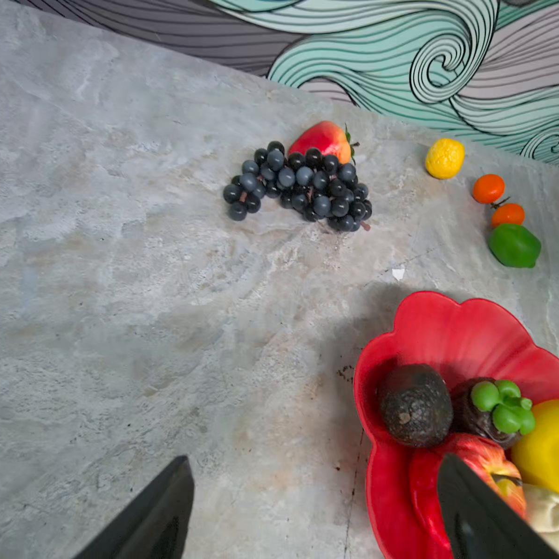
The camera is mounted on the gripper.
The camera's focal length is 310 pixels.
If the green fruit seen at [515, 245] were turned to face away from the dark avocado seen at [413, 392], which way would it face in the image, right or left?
right
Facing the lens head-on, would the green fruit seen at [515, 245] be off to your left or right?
left
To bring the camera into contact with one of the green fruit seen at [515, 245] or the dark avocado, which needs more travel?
the green fruit
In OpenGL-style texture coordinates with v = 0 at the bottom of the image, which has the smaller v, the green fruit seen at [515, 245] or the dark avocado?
the dark avocado
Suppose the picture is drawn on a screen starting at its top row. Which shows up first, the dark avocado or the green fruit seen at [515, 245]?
the green fruit
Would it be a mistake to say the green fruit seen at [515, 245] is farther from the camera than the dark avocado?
no
